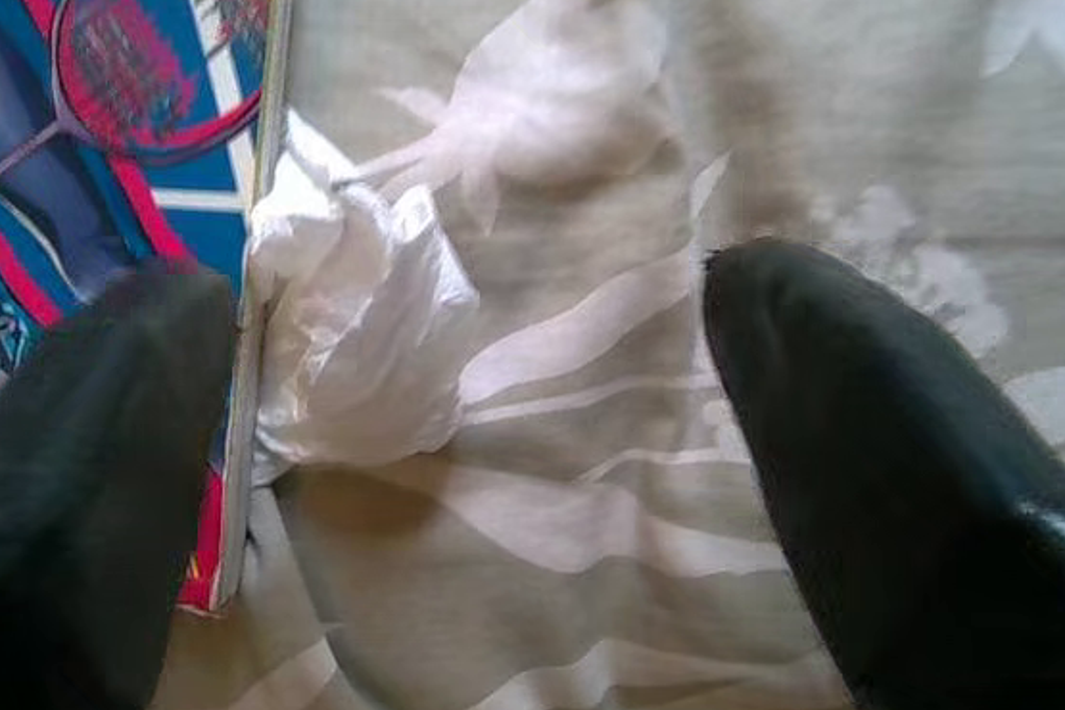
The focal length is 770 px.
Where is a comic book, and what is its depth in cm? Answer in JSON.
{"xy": [62, 85], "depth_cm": 13.1}
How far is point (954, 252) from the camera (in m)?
0.137
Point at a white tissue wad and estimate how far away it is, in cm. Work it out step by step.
Position in the image: (369, 334)
Edge pixels: (363, 186), (366, 465)
Span in the image = sqrt((366 - 363)^2 + (465 - 186)^2) = 279 px
Real span: about 4.8 cm
Depth = focal length * real span / span in the image = 770 * 4.8 / 279 = 13.2 cm
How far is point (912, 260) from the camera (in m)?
0.138
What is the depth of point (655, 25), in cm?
13.9
